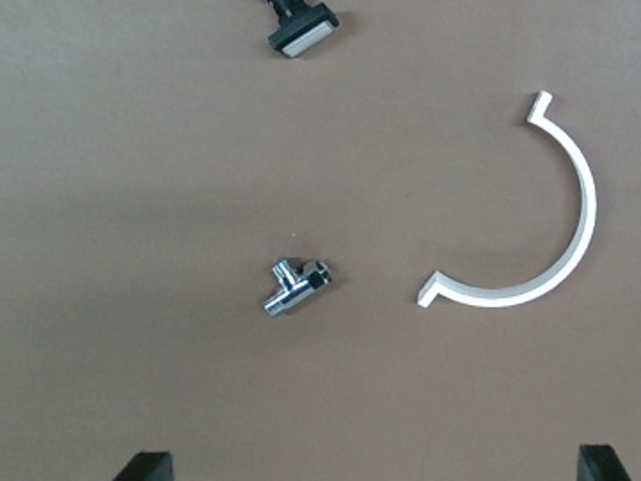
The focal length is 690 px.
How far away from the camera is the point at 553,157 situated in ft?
1.71

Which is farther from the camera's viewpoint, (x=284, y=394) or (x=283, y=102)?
(x=284, y=394)

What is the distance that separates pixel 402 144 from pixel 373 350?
0.569ft

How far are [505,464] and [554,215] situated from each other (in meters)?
0.22

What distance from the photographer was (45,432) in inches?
25.51

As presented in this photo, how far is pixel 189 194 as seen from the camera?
1.903ft

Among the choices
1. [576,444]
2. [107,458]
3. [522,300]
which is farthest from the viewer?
[107,458]

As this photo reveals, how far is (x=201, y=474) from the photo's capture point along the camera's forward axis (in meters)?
0.63

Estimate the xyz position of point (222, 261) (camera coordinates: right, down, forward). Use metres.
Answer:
(-0.078, 0.017, 0.587)

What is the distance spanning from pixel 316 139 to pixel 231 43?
100mm

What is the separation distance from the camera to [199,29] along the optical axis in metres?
0.55

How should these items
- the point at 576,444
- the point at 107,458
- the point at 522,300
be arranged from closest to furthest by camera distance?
1. the point at 522,300
2. the point at 576,444
3. the point at 107,458

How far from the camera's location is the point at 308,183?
56.0 centimetres

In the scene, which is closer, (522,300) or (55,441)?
(522,300)

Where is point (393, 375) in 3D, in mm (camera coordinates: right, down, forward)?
(62, 113, 582)

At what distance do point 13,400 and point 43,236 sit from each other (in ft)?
0.49

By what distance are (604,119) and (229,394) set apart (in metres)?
0.39

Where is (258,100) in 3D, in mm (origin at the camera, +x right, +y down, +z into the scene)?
(-48, -112, 554)

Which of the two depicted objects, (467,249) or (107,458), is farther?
(107,458)

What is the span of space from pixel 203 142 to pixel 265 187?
61mm

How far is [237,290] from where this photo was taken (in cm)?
59.0

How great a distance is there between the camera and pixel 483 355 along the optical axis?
565mm

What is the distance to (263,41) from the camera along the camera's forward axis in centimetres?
54.4
